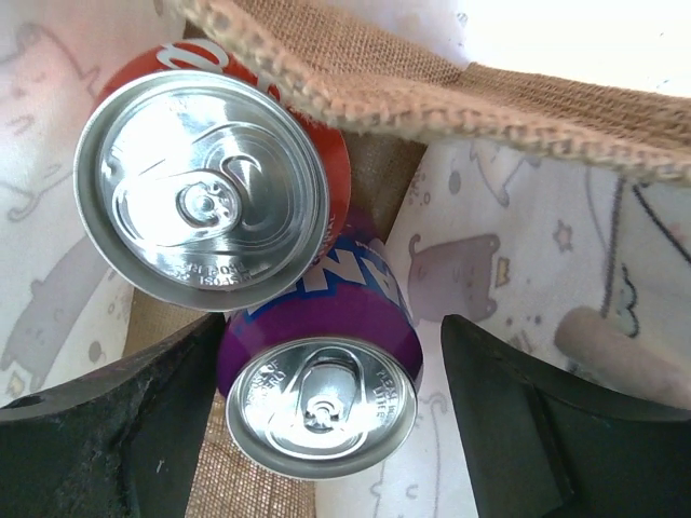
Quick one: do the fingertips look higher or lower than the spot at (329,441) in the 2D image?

higher

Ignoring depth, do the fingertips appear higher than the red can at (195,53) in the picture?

no

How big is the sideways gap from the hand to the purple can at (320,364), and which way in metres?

0.003 to the left

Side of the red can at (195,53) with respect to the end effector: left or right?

left

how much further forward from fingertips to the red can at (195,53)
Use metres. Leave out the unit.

0.007

